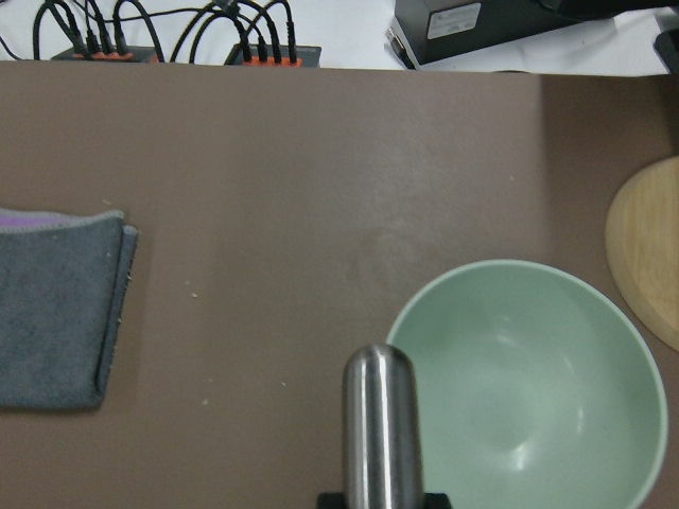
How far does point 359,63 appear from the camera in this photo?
515mm

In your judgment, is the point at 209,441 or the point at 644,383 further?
the point at 209,441

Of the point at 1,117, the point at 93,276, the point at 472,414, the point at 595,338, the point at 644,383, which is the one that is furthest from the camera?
the point at 1,117

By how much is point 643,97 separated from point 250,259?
1.029 feet

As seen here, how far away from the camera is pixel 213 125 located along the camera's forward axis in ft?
1.20

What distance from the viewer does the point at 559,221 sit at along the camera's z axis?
32.9 centimetres

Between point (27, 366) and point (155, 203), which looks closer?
point (27, 366)

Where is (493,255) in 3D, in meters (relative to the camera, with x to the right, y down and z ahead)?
(0.100, 0.001, 0.321)

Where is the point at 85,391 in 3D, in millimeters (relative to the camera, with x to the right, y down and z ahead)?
(-147, 80, 282)

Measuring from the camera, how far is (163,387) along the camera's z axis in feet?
0.96

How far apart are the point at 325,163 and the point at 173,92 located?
0.13 metres

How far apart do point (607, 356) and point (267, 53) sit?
408mm

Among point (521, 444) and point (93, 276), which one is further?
point (93, 276)

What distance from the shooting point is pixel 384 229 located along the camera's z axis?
33.0 centimetres

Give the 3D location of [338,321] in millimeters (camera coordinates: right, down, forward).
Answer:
(-1, 43, 306)

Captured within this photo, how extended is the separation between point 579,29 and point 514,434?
1.533ft

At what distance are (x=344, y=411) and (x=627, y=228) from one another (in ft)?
0.89

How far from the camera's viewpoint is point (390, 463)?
11.0 centimetres

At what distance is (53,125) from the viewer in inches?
14.47

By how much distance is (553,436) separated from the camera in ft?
0.89

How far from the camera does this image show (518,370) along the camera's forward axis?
0.29 meters

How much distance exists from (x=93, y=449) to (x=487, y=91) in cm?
35.7

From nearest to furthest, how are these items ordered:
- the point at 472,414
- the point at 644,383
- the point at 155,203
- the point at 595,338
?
the point at 644,383 < the point at 595,338 < the point at 472,414 < the point at 155,203
